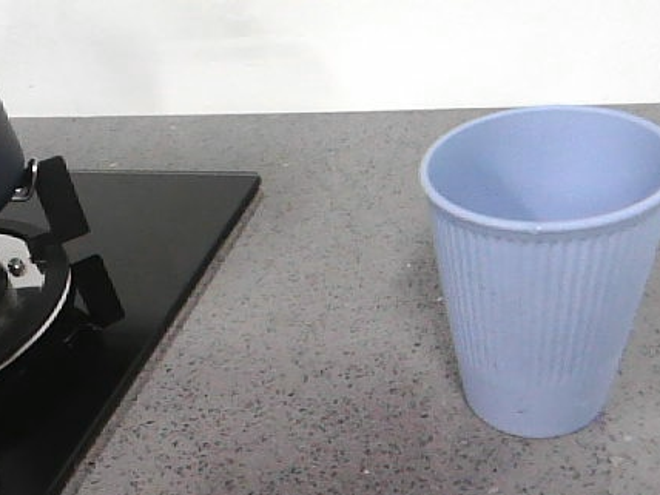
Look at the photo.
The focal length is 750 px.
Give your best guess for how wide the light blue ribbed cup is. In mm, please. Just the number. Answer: 76
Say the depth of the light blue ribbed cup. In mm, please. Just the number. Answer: 232
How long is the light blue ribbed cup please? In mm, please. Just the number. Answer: 121
